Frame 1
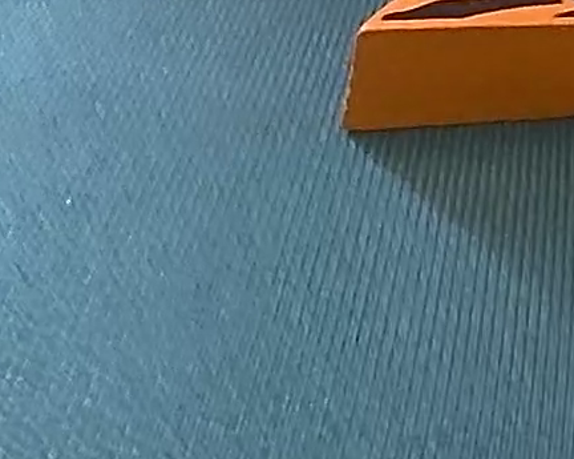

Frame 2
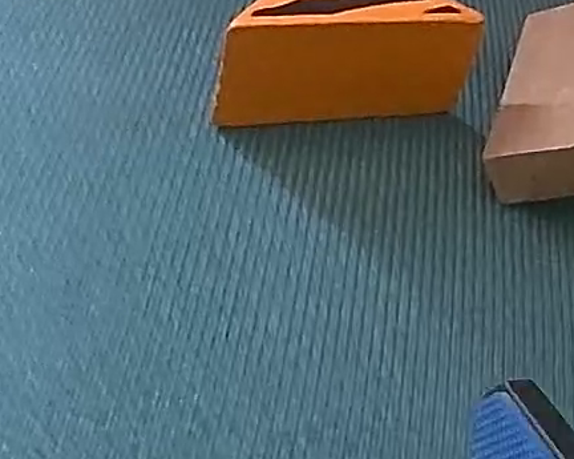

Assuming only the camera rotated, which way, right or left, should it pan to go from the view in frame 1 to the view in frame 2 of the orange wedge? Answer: right
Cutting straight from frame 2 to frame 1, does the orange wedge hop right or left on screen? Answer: right
